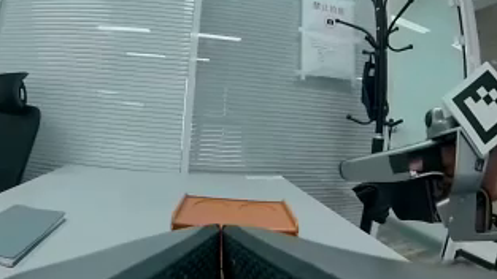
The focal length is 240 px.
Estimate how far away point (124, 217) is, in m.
0.560
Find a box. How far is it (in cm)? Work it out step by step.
Pixel: (234, 213)
Edges: (173, 211), (296, 218)
Span in the image = √((296 − 173)² + (218 − 211)²) = 123 px
Real span ≈ 25.6 cm
Depth = focal length × real span ÷ span in the image = 240 × 25.6 ÷ 123 = 50.0 cm
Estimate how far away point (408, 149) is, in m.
0.200
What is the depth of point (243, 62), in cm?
113.8
